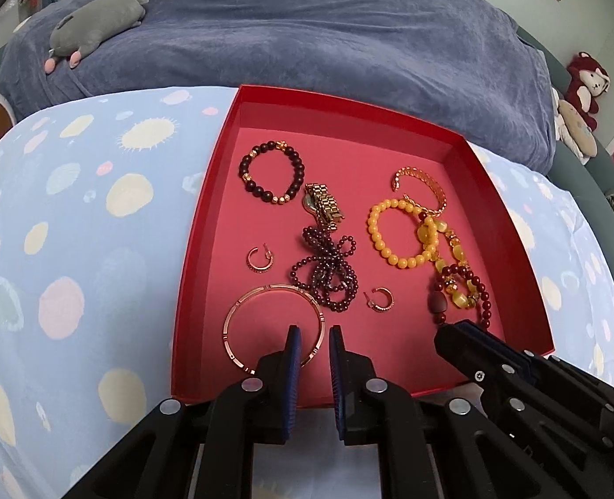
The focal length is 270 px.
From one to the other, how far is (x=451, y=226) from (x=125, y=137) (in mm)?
343

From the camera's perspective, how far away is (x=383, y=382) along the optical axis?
2.95 inches

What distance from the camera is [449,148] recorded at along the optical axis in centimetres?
26.8

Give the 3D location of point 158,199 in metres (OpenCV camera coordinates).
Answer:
(-0.116, -0.040, 0.187)

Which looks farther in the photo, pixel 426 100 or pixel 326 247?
pixel 426 100

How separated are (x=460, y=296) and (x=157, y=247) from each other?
22.3cm

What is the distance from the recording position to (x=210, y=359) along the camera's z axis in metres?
0.133

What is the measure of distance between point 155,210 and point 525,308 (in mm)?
298

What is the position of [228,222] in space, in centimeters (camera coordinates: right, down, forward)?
(-5.5, -1.9, 18.4)

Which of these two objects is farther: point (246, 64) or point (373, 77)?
point (373, 77)

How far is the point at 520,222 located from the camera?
0.894 ft

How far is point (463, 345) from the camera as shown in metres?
0.111

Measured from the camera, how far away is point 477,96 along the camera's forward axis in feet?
2.285

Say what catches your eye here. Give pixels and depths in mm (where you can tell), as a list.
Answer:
- gold watch (322,204): 198 mm
- rose-gold bangle (270,324)
- red box (508,258): 185 mm

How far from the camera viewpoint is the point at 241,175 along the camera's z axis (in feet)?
0.680

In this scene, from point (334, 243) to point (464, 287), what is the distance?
0.116 m

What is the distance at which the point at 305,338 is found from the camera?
0.496ft
